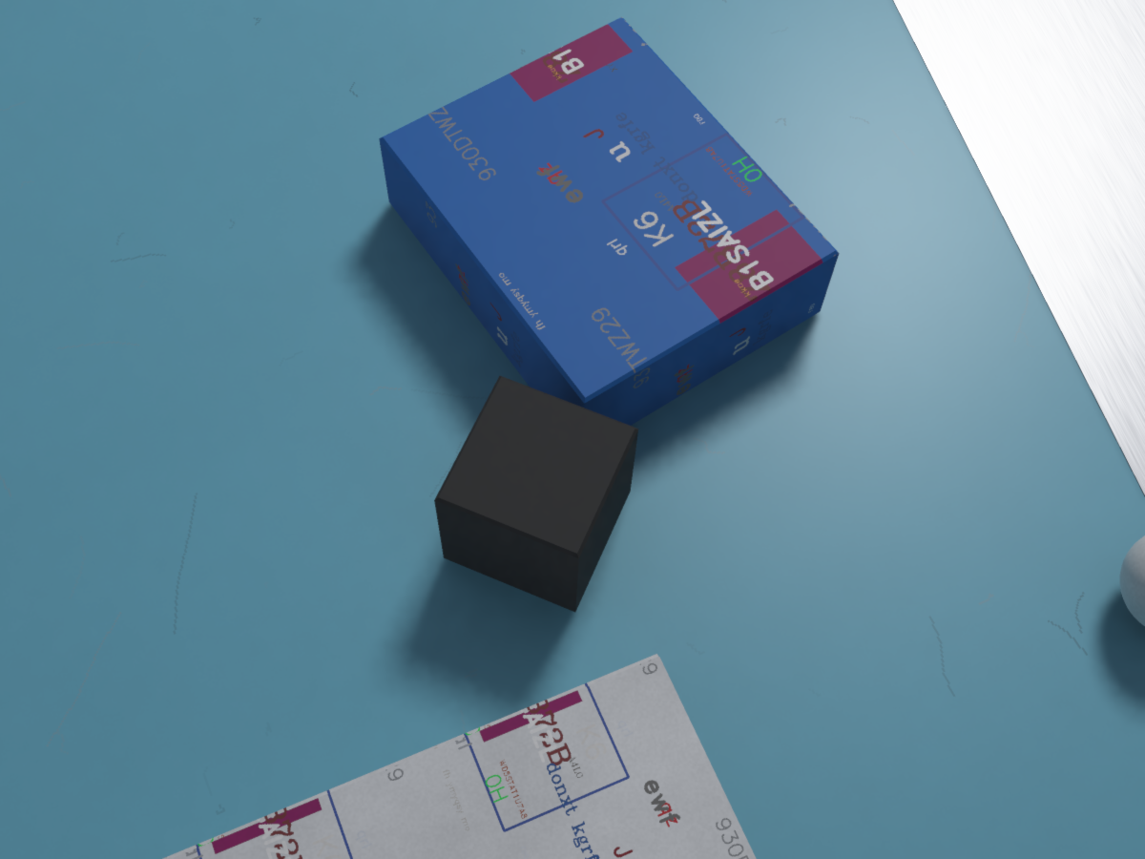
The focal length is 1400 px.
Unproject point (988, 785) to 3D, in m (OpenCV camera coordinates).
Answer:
(0.092, 0.079, 0.311)

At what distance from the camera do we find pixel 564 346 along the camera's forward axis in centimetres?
32.8

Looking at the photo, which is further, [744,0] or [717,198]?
[744,0]

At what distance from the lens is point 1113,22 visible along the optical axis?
1.367 feet

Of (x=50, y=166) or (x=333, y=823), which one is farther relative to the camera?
(x=50, y=166)

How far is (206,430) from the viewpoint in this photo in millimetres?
348

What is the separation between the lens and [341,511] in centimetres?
33.9

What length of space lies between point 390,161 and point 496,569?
4.35 inches

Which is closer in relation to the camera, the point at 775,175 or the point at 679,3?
the point at 775,175

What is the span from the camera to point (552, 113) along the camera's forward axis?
1.185 ft

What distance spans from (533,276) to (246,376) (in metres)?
0.08

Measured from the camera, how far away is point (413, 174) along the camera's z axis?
351mm

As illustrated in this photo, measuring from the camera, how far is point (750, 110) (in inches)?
15.71

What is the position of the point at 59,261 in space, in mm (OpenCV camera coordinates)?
(-136, -44, 370)

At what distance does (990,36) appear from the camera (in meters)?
0.41

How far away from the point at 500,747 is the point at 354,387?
0.10 m

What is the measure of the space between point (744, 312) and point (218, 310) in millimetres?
137
